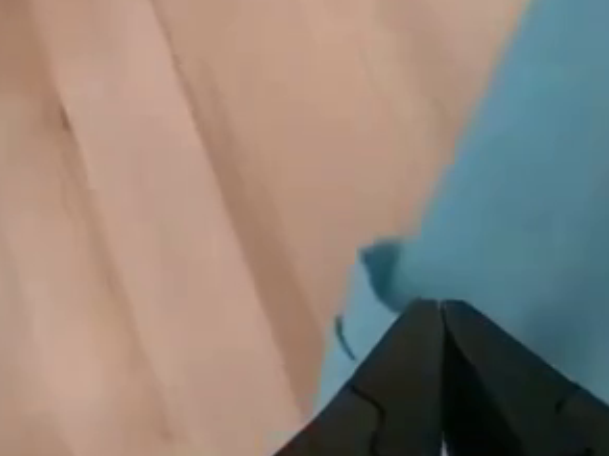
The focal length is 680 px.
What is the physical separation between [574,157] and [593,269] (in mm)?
19

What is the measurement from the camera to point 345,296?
159mm

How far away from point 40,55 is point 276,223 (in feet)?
0.347

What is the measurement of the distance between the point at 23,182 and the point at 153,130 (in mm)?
61

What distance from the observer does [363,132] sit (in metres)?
0.154

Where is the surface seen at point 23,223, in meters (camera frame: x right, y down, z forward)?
(-0.090, -0.001, 0.230)

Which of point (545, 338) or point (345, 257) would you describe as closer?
point (545, 338)

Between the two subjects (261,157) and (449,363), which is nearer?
(449,363)

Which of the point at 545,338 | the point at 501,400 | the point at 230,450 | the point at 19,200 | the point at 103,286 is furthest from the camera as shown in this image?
the point at 19,200

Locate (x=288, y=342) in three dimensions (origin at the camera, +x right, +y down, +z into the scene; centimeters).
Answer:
(-0.3, 2.8, 17.0)

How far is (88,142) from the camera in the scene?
8.25 inches

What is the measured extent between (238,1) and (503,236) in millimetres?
98

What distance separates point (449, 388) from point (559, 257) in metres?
0.037

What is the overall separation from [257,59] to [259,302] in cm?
6.2

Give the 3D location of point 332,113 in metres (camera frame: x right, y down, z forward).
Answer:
(0.007, -0.027, 0.159)

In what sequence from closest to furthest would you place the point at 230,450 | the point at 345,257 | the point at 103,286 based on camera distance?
the point at 345,257, the point at 230,450, the point at 103,286

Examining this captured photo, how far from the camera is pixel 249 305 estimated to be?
0.176 meters

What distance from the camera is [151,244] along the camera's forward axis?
196mm

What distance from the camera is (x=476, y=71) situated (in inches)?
5.40

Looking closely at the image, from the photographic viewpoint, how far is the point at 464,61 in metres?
0.139

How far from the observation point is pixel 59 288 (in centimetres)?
22.1

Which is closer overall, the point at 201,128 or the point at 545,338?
the point at 545,338

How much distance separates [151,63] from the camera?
7.59 inches
